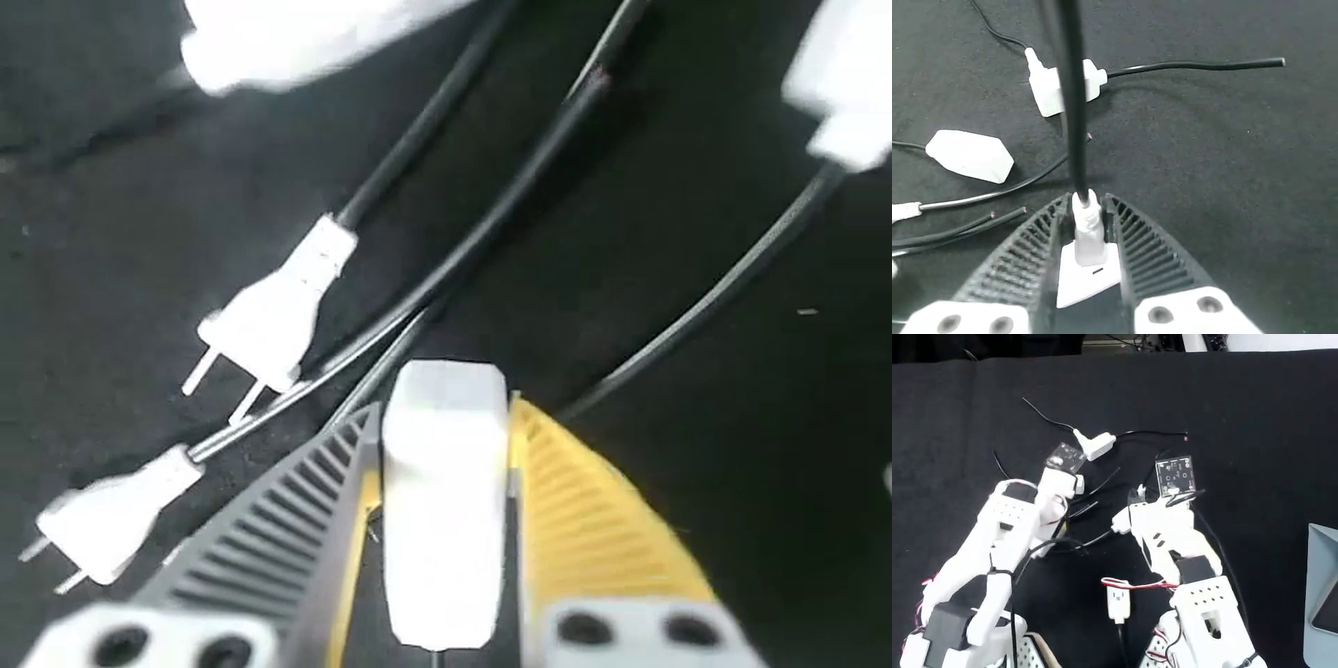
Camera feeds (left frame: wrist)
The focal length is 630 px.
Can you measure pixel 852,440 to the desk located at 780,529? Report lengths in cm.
Roughly 2.8 centimetres.
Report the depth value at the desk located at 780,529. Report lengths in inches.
Roughly 6.2 inches.
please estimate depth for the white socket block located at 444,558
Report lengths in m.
Roughly 0.119 metres.
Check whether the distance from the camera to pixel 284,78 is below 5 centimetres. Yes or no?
No.
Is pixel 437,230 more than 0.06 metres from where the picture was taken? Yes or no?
Yes.
